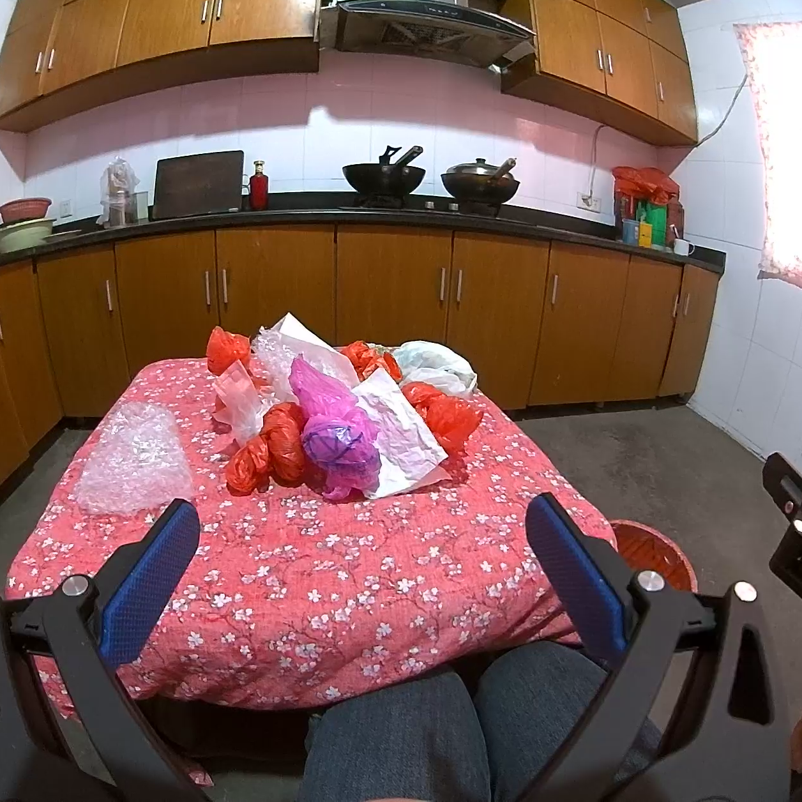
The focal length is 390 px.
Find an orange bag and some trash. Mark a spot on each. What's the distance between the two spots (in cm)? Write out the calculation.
Orange bag: pixel (228, 348), depth ≈ 40.6 cm
Trash: pixel (426, 362), depth ≈ 50.4 cm
Offset across the image ≈ 22.8 cm
Depth offset = 50.4 − 40.6 = 9.8 cm
Total distance = √(offset across the image² + depth offset²) = √(22.8² + 9.8²) = 24.8 cm
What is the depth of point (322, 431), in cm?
33.9
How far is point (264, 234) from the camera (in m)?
1.138
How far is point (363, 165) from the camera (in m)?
1.244
